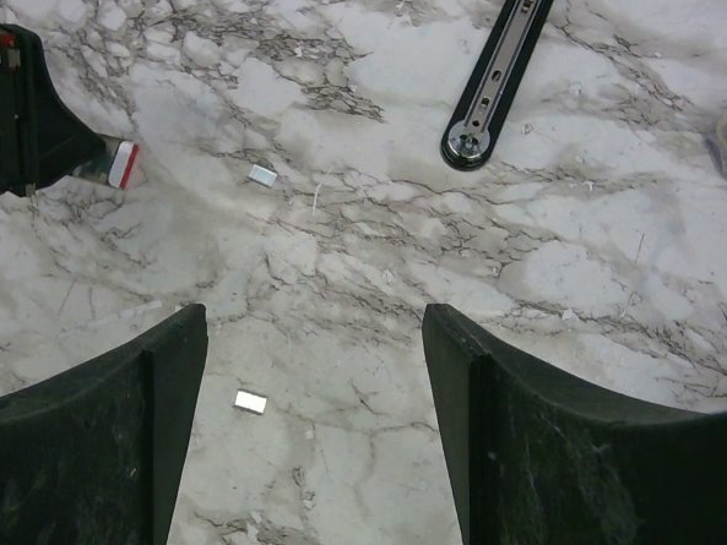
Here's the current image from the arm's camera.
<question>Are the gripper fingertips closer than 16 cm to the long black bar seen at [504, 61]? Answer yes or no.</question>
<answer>no</answer>
